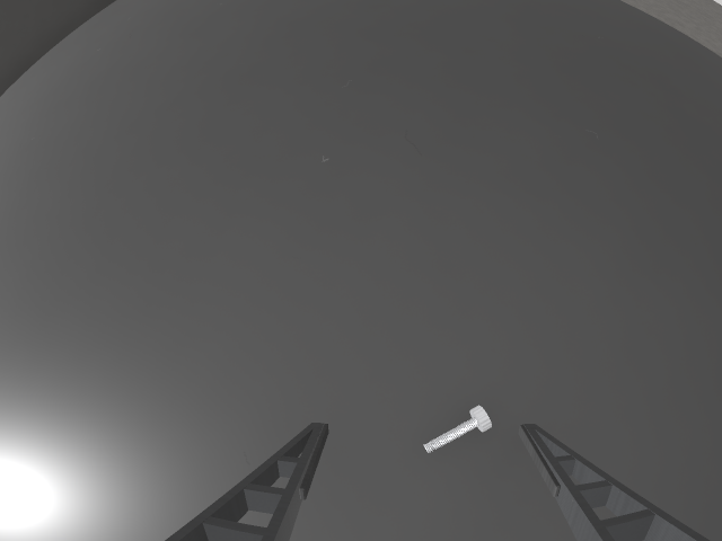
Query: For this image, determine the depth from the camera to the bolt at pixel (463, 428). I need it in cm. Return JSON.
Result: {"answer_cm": 12.5}
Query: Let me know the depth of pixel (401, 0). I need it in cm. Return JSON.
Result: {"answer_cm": 27.7}
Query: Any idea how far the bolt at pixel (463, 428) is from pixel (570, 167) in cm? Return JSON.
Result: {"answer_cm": 14.6}
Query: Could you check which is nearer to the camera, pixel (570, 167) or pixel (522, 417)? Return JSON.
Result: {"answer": "pixel (522, 417)"}
